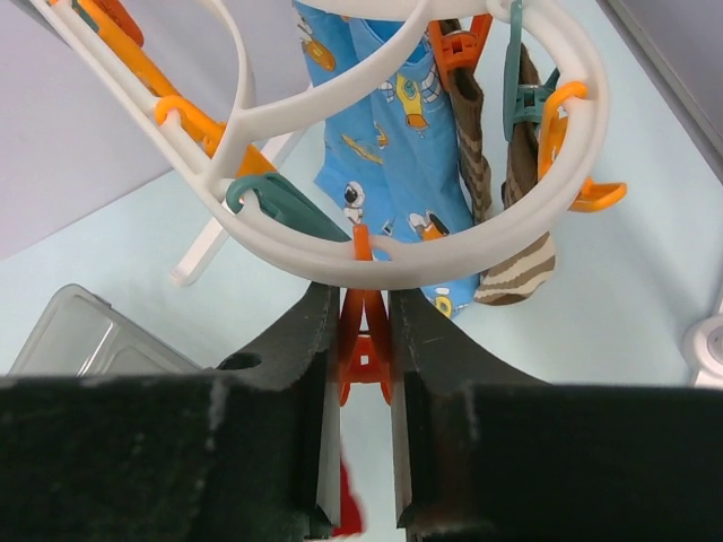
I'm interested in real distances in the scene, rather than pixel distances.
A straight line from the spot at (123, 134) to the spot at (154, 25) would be 15.2 cm long.
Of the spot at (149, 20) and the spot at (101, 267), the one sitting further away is the spot at (101, 267).
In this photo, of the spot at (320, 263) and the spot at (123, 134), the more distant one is the spot at (123, 134).
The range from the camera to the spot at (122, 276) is 61.2 cm.
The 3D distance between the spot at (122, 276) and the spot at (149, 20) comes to 33.2 cm.
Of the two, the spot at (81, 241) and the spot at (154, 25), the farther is the spot at (81, 241).
